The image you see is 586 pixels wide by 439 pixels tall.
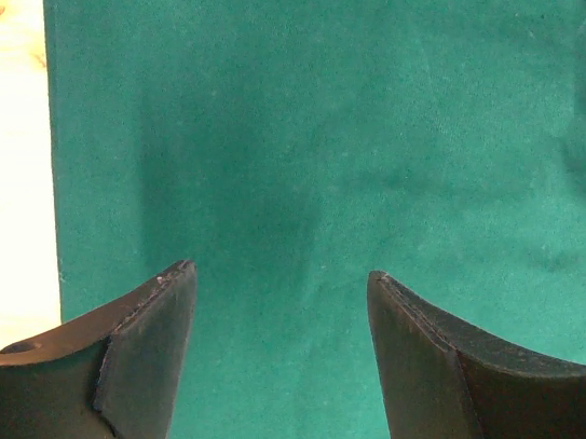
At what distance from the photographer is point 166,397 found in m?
0.12

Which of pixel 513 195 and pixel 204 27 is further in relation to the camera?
pixel 513 195

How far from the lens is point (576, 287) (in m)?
0.22

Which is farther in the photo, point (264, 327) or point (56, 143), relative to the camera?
point (264, 327)

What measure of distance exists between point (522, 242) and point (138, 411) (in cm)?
18.9

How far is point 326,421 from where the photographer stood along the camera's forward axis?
208 millimetres

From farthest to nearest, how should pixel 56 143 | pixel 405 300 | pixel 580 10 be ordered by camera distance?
pixel 580 10
pixel 56 143
pixel 405 300

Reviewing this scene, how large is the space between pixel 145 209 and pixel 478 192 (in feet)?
0.48

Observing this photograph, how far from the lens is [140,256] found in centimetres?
17.2

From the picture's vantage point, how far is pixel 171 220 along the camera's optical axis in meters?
0.17

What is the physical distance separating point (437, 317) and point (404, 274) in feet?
0.33

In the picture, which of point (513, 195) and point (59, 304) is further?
point (513, 195)

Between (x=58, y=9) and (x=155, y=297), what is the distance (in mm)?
112

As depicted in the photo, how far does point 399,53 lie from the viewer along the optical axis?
0.569 feet

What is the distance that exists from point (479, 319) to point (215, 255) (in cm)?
13.6

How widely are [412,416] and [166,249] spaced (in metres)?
0.12

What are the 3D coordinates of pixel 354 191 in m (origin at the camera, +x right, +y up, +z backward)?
(0.026, 0.012, -0.184)

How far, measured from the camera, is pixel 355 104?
6.88 inches

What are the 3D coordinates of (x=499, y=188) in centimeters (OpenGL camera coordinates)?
(9.6, 1.5, -19.7)

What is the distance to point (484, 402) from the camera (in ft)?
0.21

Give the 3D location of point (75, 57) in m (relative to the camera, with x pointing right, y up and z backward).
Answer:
(-0.079, 0.059, -0.151)

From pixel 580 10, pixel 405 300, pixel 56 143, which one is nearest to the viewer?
pixel 405 300

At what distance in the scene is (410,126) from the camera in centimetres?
18.2
